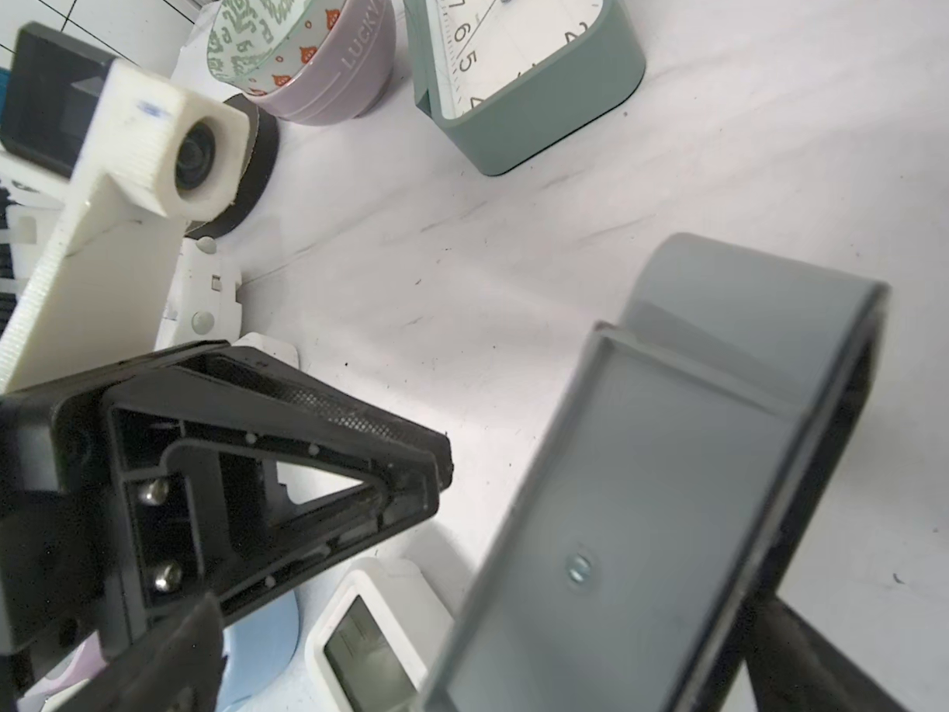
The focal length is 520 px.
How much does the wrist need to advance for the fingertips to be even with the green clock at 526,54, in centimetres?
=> 21.1 cm
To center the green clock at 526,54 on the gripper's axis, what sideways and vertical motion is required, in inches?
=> 0.7 in to the right; 3.3 in up
